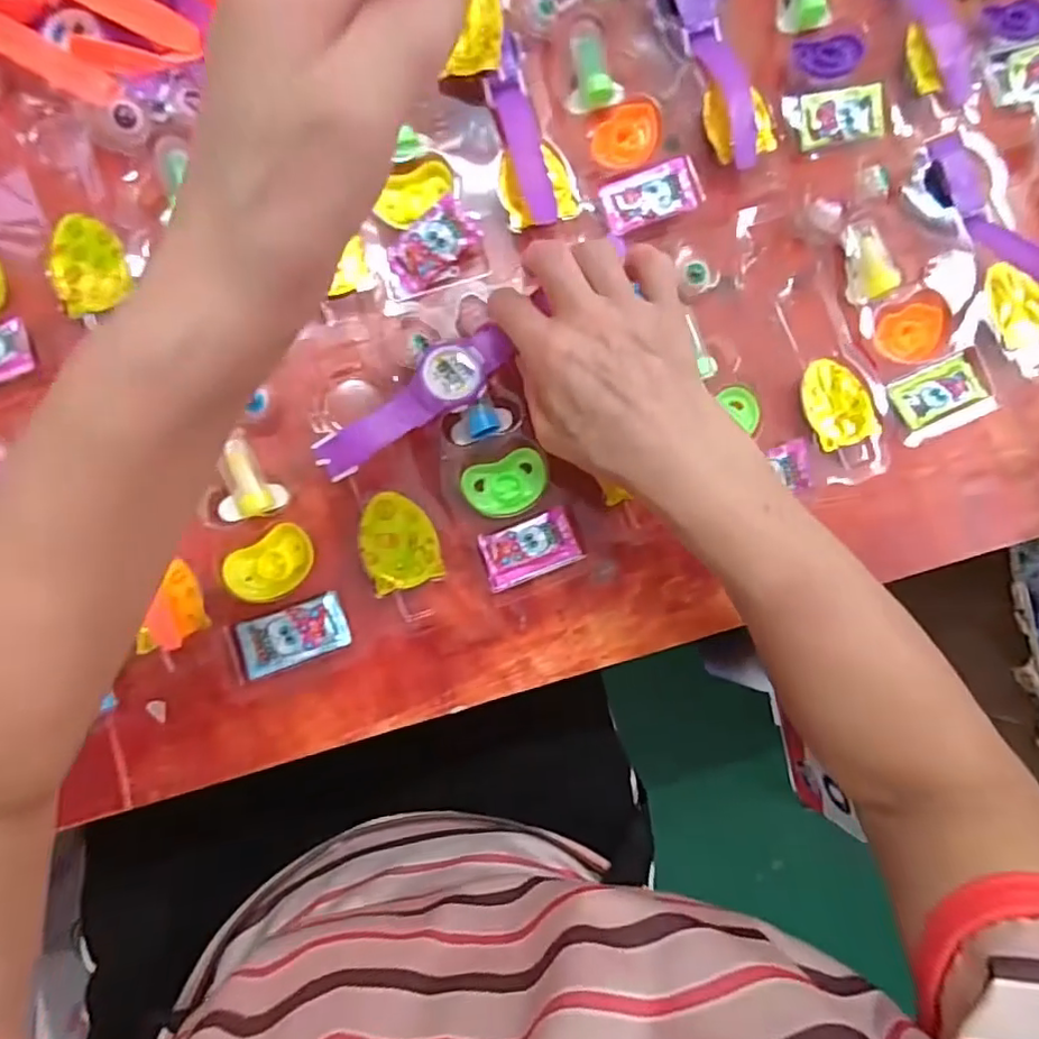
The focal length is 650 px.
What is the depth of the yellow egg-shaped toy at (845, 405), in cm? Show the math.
Opposite edges: (823, 358), (851, 447)
Real size: about 5.5 cm
Apparent size = sqrt((851 - 823)^2 + (447 - 358)^2) = 93 px
Depth = focal length * real size / apparent size = 650 * 5.5 / 93 = 38.4 cm
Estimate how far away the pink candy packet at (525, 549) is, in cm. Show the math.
Opposite edges: (485, 568), (575, 534)
Real size: about 5.4 cm
Apparent size = sqrt((575 - 485)^2 + (568 - 534)^2) = 96 px
Depth = focal length * real size / apparent size = 650 * 5.4 / 96 = 36.6 cm
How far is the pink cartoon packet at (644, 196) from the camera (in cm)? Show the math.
Opposite edges: (602, 213), (698, 178)
Real size: about 6.0 cm
Apparent size = sqrt((698 - 602)^2 + (213 - 178)^2) = 102 px
Depth = focal length * real size / apparent size = 650 * 6.0 / 102 = 38.2 cm
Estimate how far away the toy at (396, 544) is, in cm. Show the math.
Opposite edges: (385, 491), (410, 589)
Real size: about 5.6 cm
Apparent size = sqrt((410 - 385)^2 + (589 - 491)^2) = 101 px
Depth = focal length * real size / apparent size = 650 * 5.6 / 101 = 36.0 cm
